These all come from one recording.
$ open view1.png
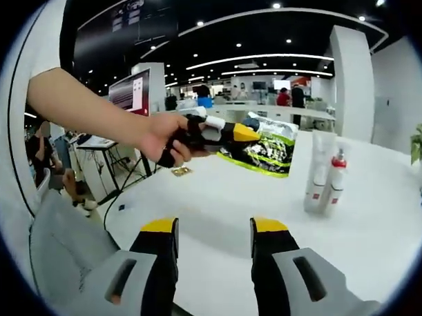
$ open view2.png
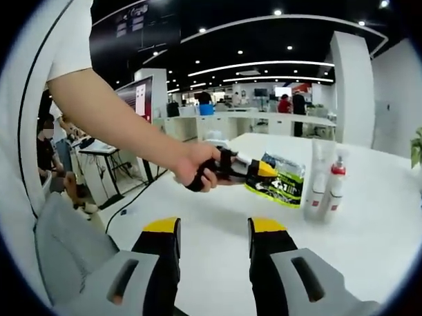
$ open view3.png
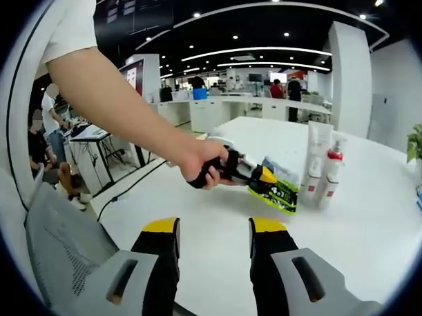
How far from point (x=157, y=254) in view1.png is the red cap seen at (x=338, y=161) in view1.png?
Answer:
They're about 338 millimeters apart.
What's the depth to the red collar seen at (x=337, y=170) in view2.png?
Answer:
It's roughly 222 millimeters from the lens.
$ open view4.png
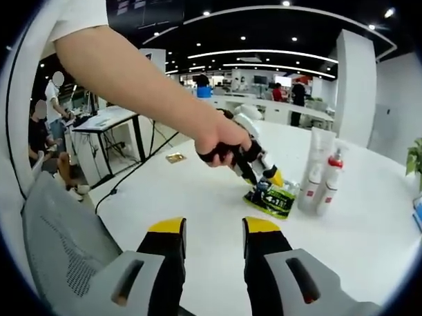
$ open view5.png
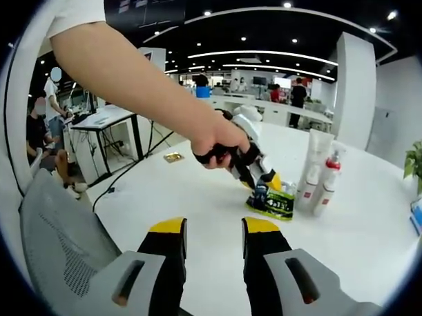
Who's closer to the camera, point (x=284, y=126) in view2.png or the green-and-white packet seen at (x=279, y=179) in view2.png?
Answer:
The green-and-white packet seen at (x=279, y=179) in view2.png.
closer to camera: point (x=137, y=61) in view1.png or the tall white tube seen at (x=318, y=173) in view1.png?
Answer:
The tall white tube seen at (x=318, y=173) in view1.png is the nearer one.
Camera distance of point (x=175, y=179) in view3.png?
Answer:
Depth: 426 millimeters.
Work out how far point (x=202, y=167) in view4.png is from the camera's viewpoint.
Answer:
Estimated at 467 millimeters.
